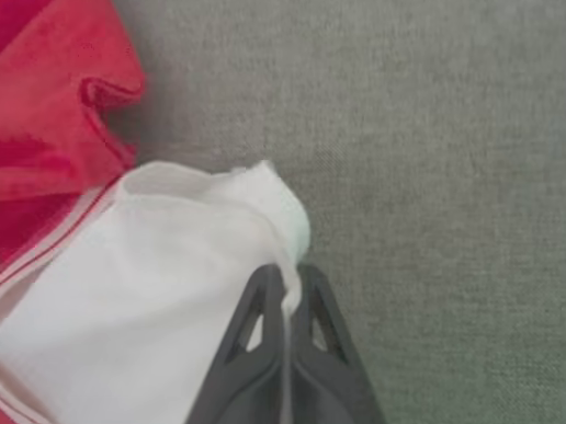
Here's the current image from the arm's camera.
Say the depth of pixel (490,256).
14.7 centimeters
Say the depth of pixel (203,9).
20.5 centimeters
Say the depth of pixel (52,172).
17.0 centimeters
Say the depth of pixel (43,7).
19.6 centimeters
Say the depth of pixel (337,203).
16.5 centimeters
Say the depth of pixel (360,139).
16.8 centimeters
